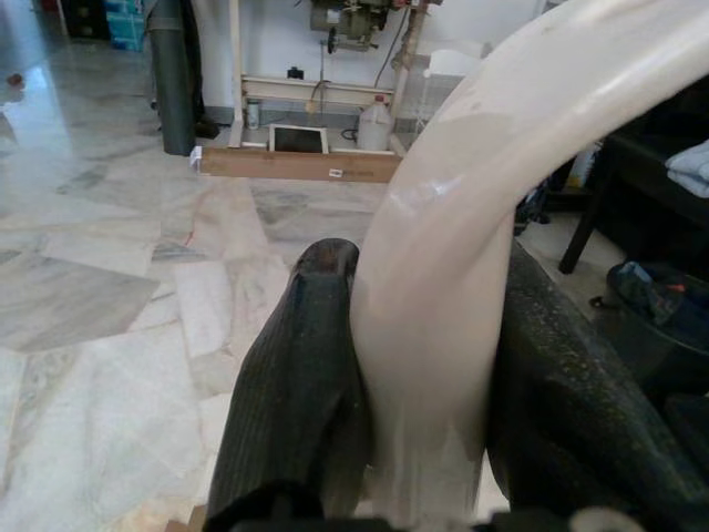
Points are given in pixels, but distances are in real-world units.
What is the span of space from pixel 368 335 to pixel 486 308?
0.053 feet

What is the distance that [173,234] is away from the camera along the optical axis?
4.484ft

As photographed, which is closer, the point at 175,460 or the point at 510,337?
the point at 510,337

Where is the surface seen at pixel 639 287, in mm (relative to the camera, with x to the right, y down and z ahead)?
(606, 62, 955)

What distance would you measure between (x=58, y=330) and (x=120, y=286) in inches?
7.16

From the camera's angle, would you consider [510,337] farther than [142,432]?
No

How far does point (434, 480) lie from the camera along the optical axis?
0.07 meters

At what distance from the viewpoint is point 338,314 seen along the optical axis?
2.63 inches

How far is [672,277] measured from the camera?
980 mm

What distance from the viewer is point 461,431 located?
66 mm

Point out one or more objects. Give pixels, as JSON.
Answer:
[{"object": "pale curved dustpan handle", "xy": [464, 222]}]

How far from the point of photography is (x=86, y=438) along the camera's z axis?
0.81 meters

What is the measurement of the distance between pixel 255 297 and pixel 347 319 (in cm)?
114.4

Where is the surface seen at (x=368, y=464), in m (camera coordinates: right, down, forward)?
(0.002, 0.032, 0.069)

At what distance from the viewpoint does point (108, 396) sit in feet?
2.88

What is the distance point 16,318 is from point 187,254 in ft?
1.40

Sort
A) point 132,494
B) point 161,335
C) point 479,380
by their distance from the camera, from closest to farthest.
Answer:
point 479,380 < point 132,494 < point 161,335

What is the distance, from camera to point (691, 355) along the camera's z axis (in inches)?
33.37
